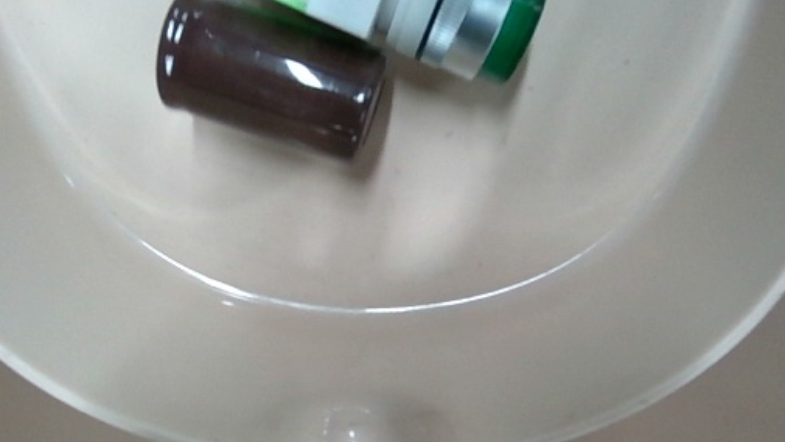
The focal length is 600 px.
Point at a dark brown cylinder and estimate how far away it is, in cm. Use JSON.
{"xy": [272, 72], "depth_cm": 17.7}
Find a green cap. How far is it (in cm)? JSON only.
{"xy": [515, 33], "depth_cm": 16.3}
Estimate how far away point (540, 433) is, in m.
0.159
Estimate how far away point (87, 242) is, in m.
0.177
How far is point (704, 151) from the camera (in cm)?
18.0
